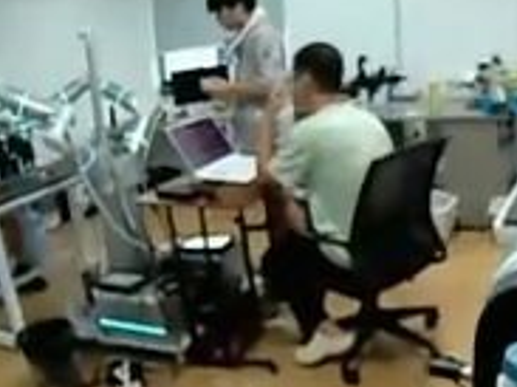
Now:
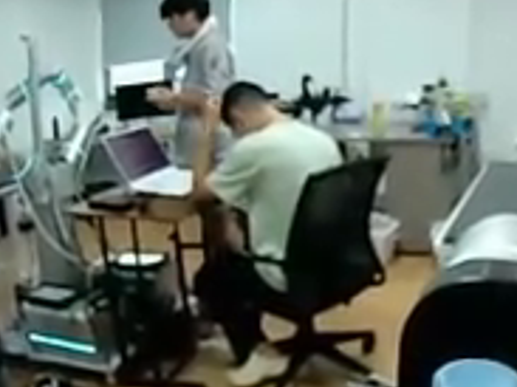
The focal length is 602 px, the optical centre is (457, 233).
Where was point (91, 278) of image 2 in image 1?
[159, 262]
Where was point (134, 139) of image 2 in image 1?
[196, 129]
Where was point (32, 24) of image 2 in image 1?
[85, 17]
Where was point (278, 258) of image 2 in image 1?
[342, 239]
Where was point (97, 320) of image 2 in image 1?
[166, 303]
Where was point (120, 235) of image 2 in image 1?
[187, 222]
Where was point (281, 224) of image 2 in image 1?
[343, 208]
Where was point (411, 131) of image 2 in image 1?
[467, 108]
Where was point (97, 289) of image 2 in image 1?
[166, 273]
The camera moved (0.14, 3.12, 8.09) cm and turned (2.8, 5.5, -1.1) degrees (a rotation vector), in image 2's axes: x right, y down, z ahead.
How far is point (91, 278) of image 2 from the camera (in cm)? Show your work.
In image 1: (159, 262)
Lens distortion: too large to triangulate
Estimated depth ≈ 228.7 cm
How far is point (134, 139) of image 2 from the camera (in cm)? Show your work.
In image 1: (196, 129)
Lens distortion: too large to triangulate
Estimated depth ≈ 217.8 cm
